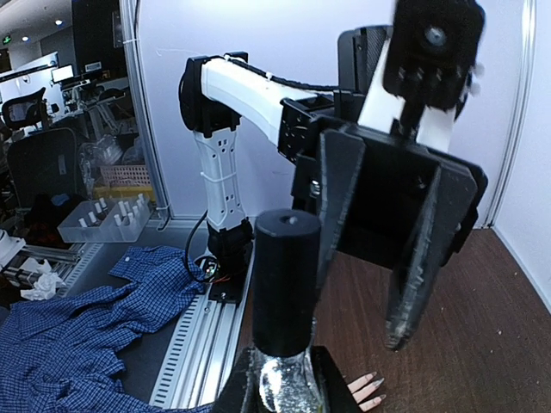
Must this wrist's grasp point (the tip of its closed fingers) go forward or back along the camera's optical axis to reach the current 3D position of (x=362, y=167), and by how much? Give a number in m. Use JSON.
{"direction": "forward", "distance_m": 0.038}

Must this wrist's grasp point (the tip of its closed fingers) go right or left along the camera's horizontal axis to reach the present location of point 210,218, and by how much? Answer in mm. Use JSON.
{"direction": "left", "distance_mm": 134}

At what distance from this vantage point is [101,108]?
3.631ft

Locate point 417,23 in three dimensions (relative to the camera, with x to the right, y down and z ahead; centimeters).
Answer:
(5.1, -6.6, 8.5)

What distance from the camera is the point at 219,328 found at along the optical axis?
517 millimetres

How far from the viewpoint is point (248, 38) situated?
586 mm

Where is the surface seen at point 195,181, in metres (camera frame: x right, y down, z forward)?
(-0.234, -0.065, 0.789)

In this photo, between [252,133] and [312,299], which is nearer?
[312,299]

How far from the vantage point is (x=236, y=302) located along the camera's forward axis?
56.9 centimetres

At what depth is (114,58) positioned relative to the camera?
0.674 meters

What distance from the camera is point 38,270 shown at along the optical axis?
61.7 centimetres

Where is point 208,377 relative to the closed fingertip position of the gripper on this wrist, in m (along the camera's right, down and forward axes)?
(-0.121, 0.238, 0.334)

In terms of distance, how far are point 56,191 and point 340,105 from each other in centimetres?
143.2

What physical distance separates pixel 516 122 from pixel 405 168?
795mm

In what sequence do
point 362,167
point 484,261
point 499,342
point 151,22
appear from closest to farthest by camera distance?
point 362,167, point 499,342, point 151,22, point 484,261

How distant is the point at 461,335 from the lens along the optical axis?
0.452 metres

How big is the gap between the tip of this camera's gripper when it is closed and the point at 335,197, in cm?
6.1

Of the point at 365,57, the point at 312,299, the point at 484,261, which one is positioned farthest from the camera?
the point at 484,261

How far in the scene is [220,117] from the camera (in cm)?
44.0

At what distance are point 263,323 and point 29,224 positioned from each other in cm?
156.5

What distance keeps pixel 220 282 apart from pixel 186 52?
0.538 meters

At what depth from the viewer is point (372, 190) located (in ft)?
0.443

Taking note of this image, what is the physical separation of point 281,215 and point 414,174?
82mm

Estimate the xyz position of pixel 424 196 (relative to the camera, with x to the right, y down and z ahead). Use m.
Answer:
(0.067, -0.004, 0.124)

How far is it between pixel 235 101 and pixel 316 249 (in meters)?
0.313

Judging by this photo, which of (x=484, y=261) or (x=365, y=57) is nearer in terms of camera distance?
(x=365, y=57)
